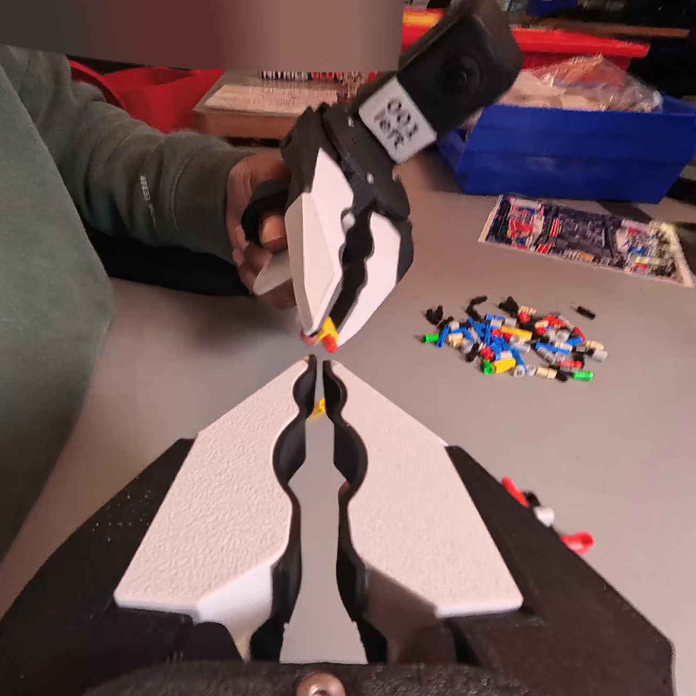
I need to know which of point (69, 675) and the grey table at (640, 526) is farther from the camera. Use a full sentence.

In terms of distance to the camera, between point (69, 675) and the grey table at (640, 526) the larger belongs to the grey table at (640, 526).

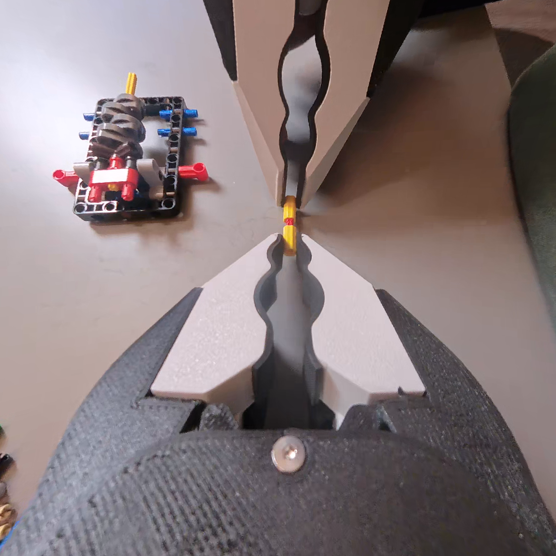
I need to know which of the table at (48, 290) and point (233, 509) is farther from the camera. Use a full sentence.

In terms of distance to the camera, between the table at (48, 290) and point (233, 509) the larger belongs to the table at (48, 290).

